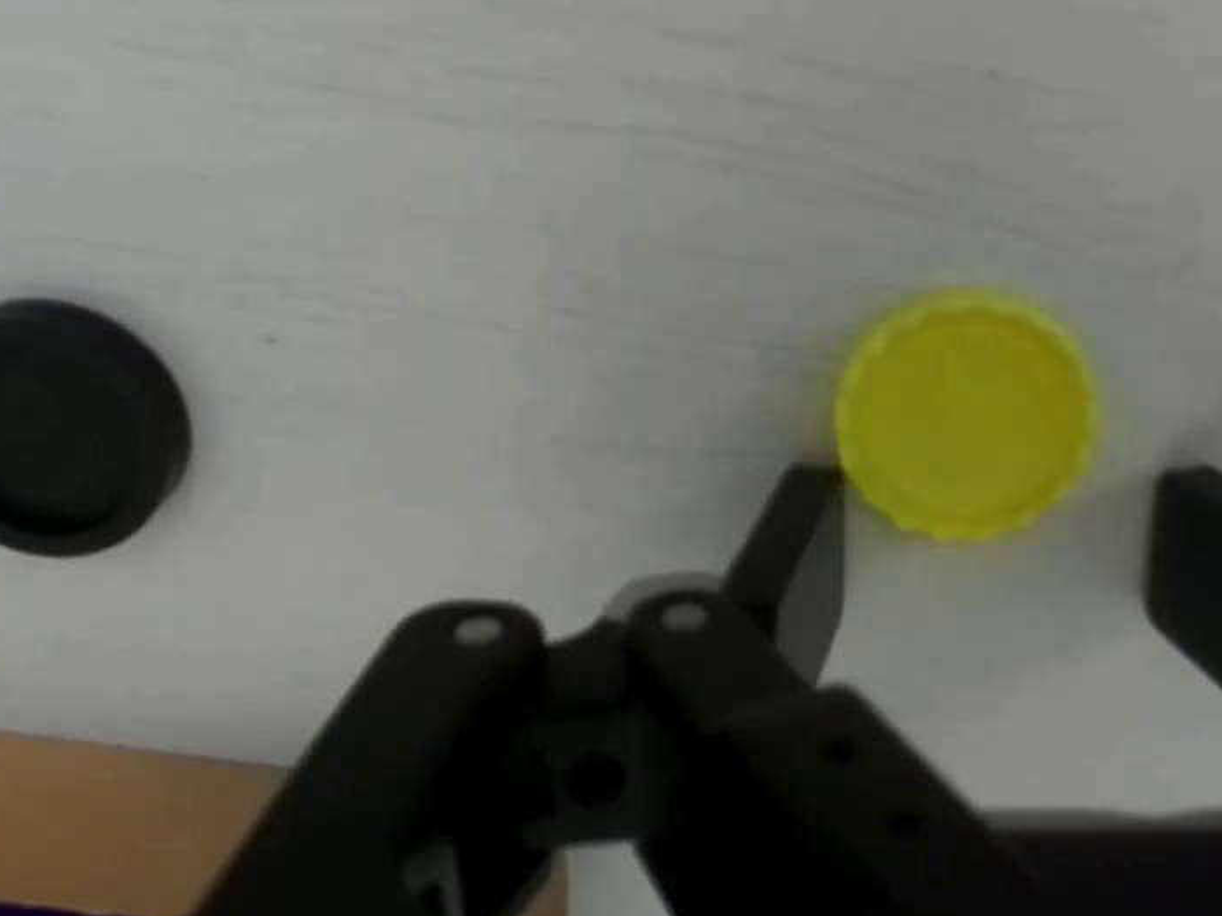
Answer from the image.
Sliding the yellow disc at <965, 387> straight sideways out of the frame, which way is the longer trip, right or left? left
Tracing a straight line with your finger from the black disc at <41, 404> toward the yellow disc at <965, 387>, do you move right or left? right
Suppose the arm on whichever side of the frame is closer handles the black disc at <41, 404>. Is that the left-side arm? yes
